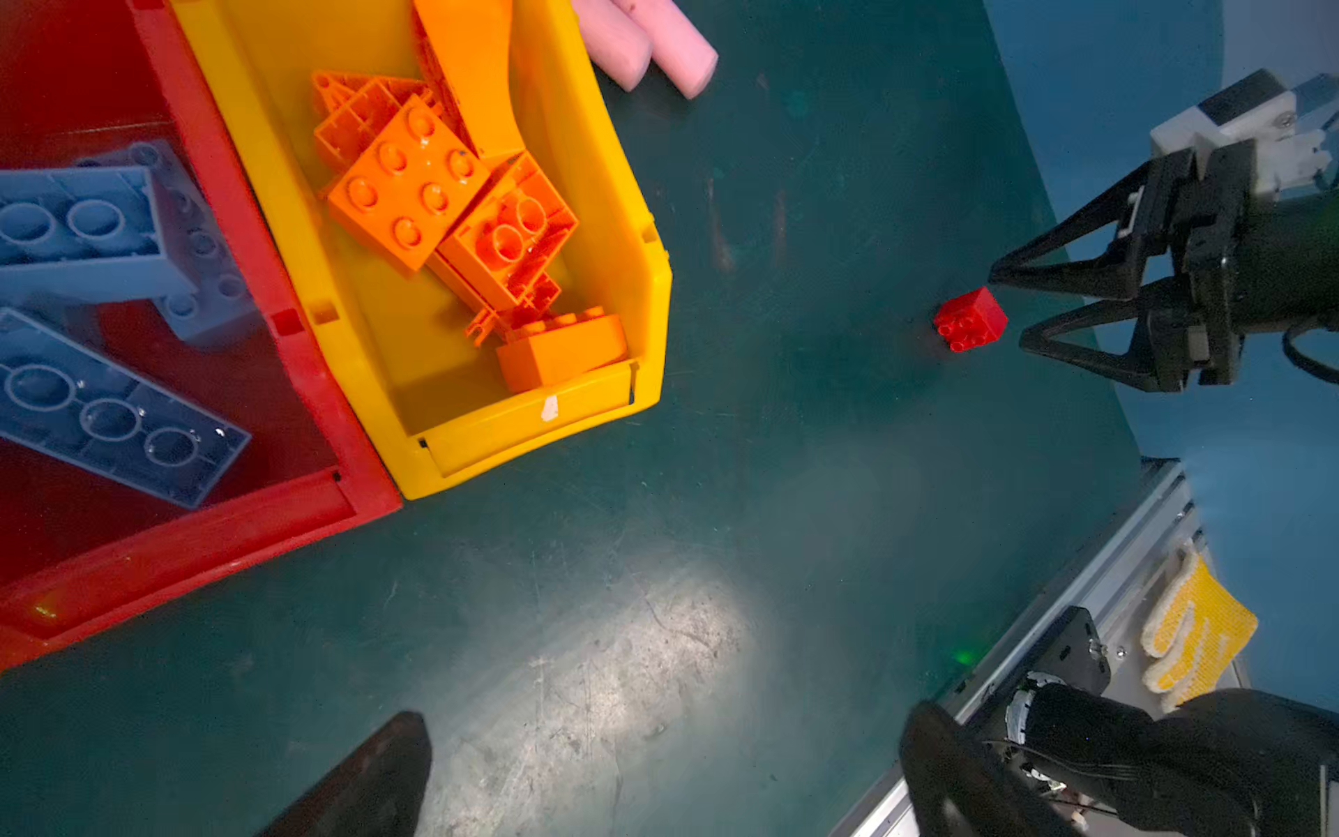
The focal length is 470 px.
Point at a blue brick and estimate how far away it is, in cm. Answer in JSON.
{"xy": [169, 457], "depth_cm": 16.2}
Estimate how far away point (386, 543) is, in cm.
20.9
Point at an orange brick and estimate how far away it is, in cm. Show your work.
Position in the image: (415, 178)
Edge pixels: (363, 243), (455, 136)
Span in pixels = √((455 - 363)² + (243 - 136)²) = 141 px
Real span ≈ 4.8 cm
Depth = focal length × real span / span in pixels = 470 × 4.8 / 141 = 16.0 cm
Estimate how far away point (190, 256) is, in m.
0.162
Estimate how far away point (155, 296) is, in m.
0.154
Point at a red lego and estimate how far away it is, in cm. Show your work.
Position in the image: (969, 321)
Edge pixels: (960, 296), (980, 345)
Span in pixels = √((980 - 960)² + (345 - 296)²) = 53 px
Real span ≈ 3.5 cm
Depth = focal length × real span / span in pixels = 470 × 3.5 / 53 = 31.0 cm
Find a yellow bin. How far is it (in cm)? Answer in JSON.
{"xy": [406, 353], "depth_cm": 21.3}
